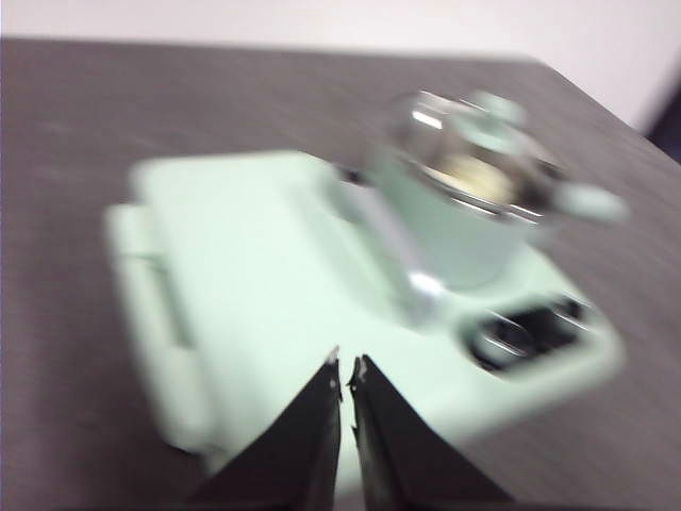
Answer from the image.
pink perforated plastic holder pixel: not in frame
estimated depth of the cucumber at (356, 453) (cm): not in view
flat mint-green griddle position in the image: (265, 287)
